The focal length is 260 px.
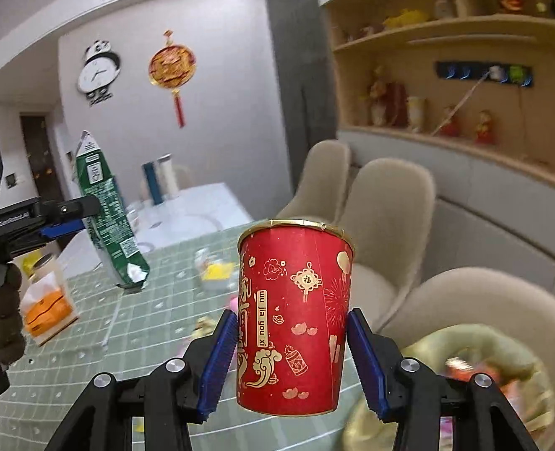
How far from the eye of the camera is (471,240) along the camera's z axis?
715 millimetres

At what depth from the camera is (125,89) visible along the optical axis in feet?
5.269

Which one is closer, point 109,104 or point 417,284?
point 417,284

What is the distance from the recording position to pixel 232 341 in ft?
0.336

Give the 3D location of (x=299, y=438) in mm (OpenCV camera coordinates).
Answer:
(23, 255, 233)

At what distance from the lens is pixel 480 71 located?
66.3cm

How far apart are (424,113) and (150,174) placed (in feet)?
4.543

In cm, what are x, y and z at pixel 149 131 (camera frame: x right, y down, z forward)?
(-103.5, -78.2, 182.1)

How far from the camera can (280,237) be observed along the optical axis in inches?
4.33

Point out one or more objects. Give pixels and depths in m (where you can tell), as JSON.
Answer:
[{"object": "upright red paper cup", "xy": [293, 326], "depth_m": 0.098}, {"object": "yellow trash bag", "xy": [480, 368], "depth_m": 0.213}, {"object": "orange tissue pack", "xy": [46, 305]}]

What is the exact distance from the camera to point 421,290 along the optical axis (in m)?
0.343

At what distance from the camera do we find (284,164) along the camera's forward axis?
90.28 inches

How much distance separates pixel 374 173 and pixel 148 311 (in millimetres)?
881

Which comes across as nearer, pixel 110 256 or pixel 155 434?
pixel 155 434

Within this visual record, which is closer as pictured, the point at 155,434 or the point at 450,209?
the point at 155,434

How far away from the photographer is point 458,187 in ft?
2.407

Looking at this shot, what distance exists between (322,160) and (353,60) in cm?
63.8

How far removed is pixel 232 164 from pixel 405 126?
1437mm
